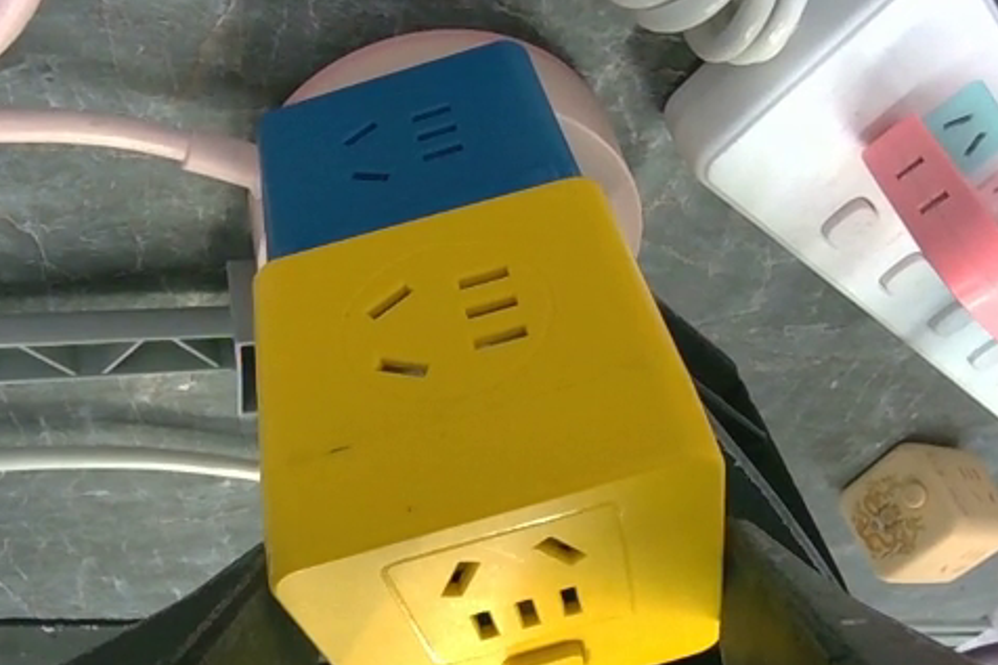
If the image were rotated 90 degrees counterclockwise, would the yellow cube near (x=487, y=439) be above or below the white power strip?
below
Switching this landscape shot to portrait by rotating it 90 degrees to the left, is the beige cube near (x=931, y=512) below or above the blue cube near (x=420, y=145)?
above
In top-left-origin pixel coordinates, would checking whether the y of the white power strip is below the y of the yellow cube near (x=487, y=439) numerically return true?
yes
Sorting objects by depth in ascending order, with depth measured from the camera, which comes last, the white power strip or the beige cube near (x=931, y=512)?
the beige cube
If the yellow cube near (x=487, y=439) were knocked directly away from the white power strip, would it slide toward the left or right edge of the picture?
left
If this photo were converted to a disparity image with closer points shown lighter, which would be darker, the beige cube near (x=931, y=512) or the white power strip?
the beige cube
